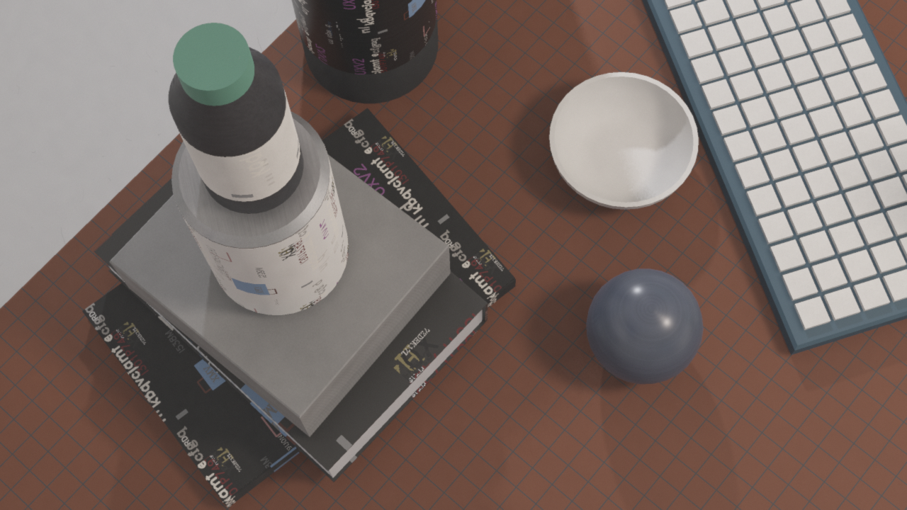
Q: Which of the two, the ball at (644, 326) or the bottle at (234, 120), is further from the camera?
A: the ball
Q: Estimate the distance that separates the bottle at (234, 120) and the bowl at (623, 140). (in centimeters) A rough figure will do. Spell it out.
A: thirty-six centimetres
Q: camera-to-spot at (837, 179) minus camera-to-spot at (257, 305) (centimeters)? A rough figure will do. Spell it out.
A: thirteen centimetres
Q: Given 40 centimetres, is the bowl at (623, 140) nearer the camera than that? Reply YES or NO.
A: NO
